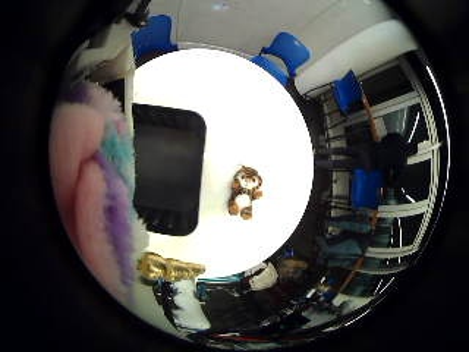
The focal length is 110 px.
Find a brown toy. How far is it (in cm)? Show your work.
Pixel: (246, 184)
Endpoints: (242, 217), (250, 168)
Span in the image = sqrt((250 - 242)^2 + (217 - 168)^2) = 50 px
True span ≈ 15.7 cm
Depth = focal length * true span / span in the image = 110 * 15.7 / 50 = 34.5 cm
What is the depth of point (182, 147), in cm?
32.1
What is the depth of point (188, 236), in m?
0.28
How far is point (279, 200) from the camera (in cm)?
44.5
